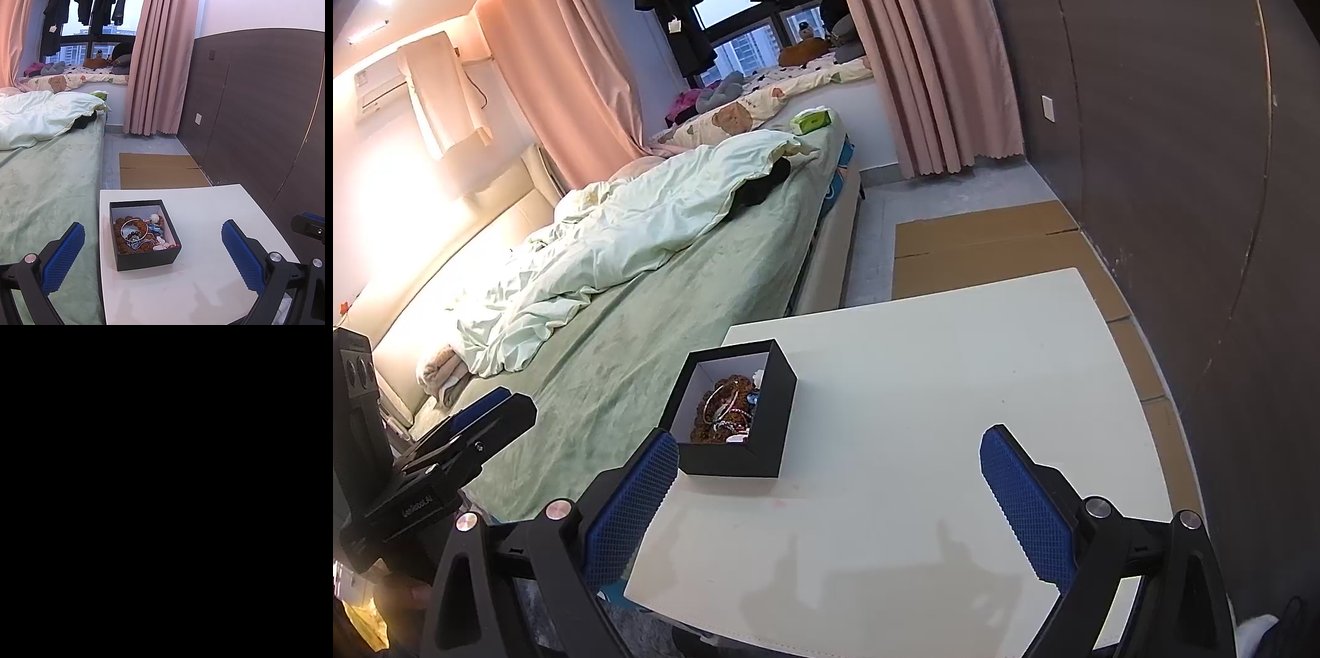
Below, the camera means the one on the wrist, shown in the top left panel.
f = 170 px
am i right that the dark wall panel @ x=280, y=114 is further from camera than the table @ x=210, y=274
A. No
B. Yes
B
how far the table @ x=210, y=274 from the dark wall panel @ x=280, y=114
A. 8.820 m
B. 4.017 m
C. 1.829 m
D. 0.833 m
D
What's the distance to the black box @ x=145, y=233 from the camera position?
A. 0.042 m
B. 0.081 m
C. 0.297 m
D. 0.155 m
C
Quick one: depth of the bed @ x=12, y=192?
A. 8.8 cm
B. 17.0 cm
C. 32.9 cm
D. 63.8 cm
C
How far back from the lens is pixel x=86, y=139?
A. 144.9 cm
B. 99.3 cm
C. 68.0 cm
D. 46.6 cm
C
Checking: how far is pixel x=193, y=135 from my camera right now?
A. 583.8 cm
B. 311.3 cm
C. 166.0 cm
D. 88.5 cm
C
